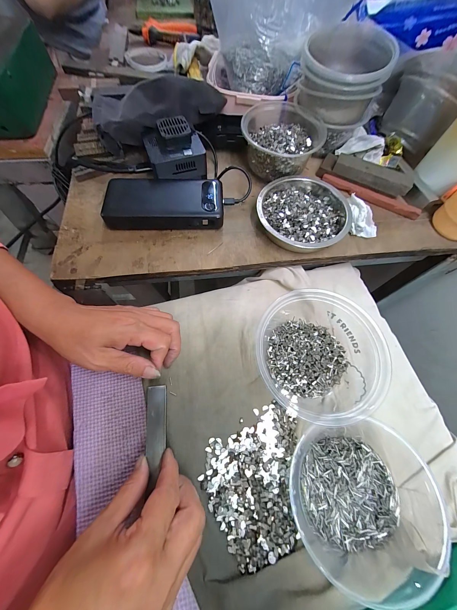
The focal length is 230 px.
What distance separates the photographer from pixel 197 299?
31.2cm

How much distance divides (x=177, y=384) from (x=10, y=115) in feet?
1.841

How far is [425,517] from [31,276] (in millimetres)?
457

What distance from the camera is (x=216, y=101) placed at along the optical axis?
35.3 cm

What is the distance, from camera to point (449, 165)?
31.0 centimetres

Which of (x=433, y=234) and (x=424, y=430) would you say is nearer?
(x=424, y=430)

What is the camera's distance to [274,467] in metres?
0.227

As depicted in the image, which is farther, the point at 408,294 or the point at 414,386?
the point at 408,294

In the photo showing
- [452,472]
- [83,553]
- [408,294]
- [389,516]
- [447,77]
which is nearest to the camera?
[83,553]

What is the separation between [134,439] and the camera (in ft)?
0.781

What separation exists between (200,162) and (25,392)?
0.329 m

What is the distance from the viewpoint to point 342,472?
0.730 feet

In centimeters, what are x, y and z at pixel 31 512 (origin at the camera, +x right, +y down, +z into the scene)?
(-18.1, 19.0, 21.0)

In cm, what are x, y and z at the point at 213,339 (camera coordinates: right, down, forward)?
(-1.9, 4.2, 28.1)

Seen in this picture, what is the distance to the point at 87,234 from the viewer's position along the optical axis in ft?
1.009

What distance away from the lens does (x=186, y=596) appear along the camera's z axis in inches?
7.57

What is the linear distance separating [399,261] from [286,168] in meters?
0.243

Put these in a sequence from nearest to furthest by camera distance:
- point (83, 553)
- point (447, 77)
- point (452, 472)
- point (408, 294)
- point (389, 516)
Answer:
point (83, 553) < point (389, 516) < point (452, 472) < point (447, 77) < point (408, 294)

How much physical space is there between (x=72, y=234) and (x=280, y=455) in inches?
14.47

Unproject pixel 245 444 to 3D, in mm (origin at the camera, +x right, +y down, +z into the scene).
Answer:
(18, 143, 236)

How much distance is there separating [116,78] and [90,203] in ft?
0.944

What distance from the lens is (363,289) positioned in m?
0.334

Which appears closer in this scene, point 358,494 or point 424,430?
point 358,494
